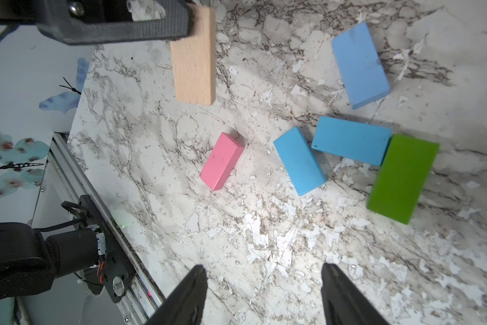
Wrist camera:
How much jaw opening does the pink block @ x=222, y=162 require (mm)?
approx. 32 millimetres
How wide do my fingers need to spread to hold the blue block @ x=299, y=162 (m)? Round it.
approx. 0.03 metres
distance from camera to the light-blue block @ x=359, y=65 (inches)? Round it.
approx. 6 inches
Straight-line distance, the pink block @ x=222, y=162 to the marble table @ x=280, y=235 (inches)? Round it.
approx. 4 inches
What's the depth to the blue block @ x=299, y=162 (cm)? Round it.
approx. 18 centimetres
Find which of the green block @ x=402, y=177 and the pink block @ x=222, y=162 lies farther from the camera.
the pink block
